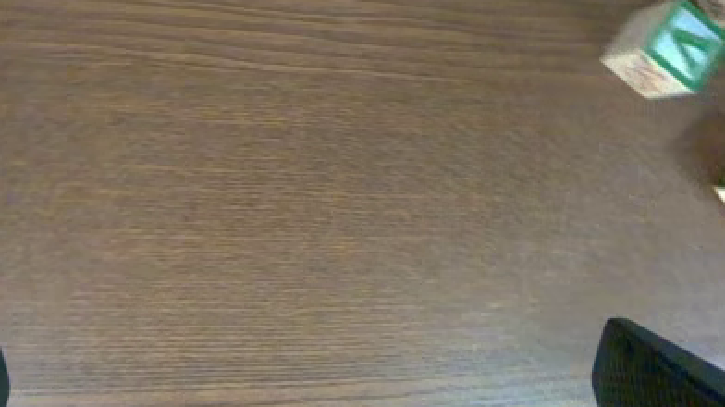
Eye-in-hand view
> Estimate the distance from the camera to the cube at (670,47). [inches] Format: JSON
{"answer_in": 9.8}
> Width of the cube at (670,47) please. [inches] Format: JSON
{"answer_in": 1.6}
